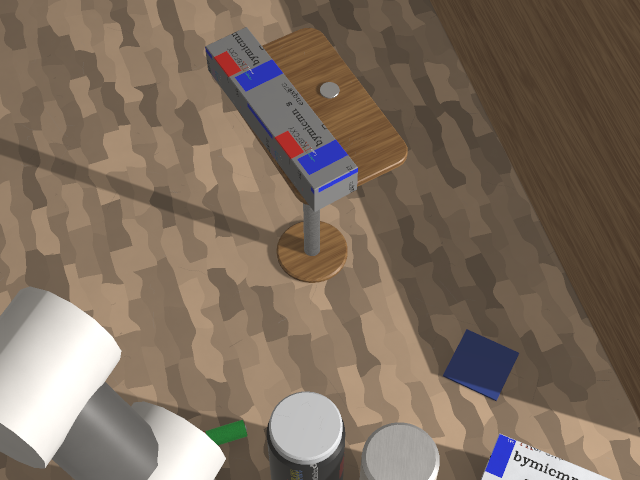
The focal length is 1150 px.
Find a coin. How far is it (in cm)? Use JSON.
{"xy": [329, 90], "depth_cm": 111.1}
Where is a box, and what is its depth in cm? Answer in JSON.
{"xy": [282, 119], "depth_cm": 105.0}
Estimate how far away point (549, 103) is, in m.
1.772
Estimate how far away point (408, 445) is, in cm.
109.3
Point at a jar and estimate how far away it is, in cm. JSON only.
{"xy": [306, 439], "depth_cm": 106.4}
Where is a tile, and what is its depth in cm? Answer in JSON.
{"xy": [481, 365], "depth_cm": 125.3}
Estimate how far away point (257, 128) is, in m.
1.072
